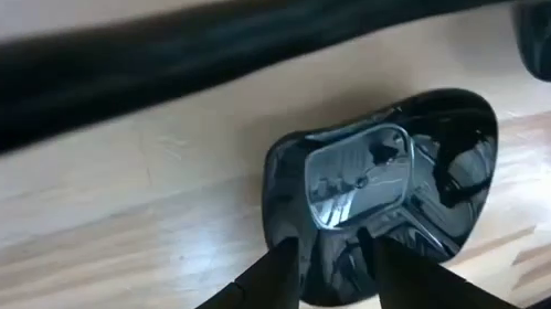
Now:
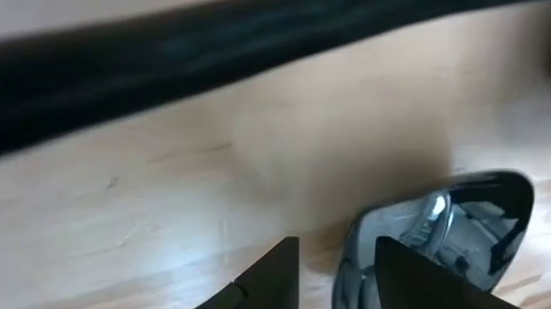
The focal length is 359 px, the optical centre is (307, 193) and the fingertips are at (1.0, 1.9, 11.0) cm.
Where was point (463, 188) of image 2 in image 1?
[414, 119]
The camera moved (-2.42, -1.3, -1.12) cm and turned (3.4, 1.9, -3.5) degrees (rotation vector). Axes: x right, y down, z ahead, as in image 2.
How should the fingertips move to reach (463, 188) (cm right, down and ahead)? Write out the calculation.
Same point in image 1: (414, 119)
Lens distortion: small
With the camera's turn undone = (414, 119) rotated by (-3.4, -1.9, 3.5) degrees = (404, 148)
Shift in x = 404 - 463 = -59 px
Pixels from centre = 404 - 307 = 97 px
Depth = (focal length * move right - pixels from centre * move ahead) / shift = (359 * (-2.42) - 97 * (-1.12)) / (-59) = (-868.78 - (-108.64)) / (-59) = -760.14 / (-59) = 12.9 cm
Right of the camera = (x - centre x) * depth / focal length = (463 - 307) * 12.9 / 359 = 5.6 cm
Down from the camera = (y - centre y) * depth / focal length = (188 - 193) * 12.9 / 359 = -0.2 cm
Offset = (right, down, depth) - fingertips = (5.6, -0.2, 12.9) - (1.0, 1.9, 11.0) = (4.6, -2.1, 1.9) cm
Would closing now pinch that exact spot? no
